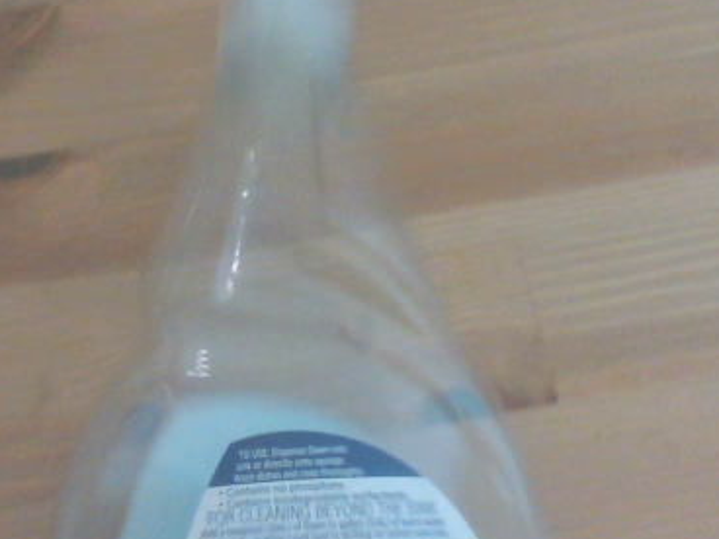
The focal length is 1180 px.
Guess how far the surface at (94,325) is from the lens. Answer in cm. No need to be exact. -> approx. 30 cm
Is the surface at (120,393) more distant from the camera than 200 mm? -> yes
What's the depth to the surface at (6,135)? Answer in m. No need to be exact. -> approx. 0.32 m
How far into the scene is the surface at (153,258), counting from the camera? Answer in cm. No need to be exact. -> approx. 31 cm
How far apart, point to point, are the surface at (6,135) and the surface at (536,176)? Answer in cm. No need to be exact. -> approx. 15 cm
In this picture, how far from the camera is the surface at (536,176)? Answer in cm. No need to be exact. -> approx. 33 cm
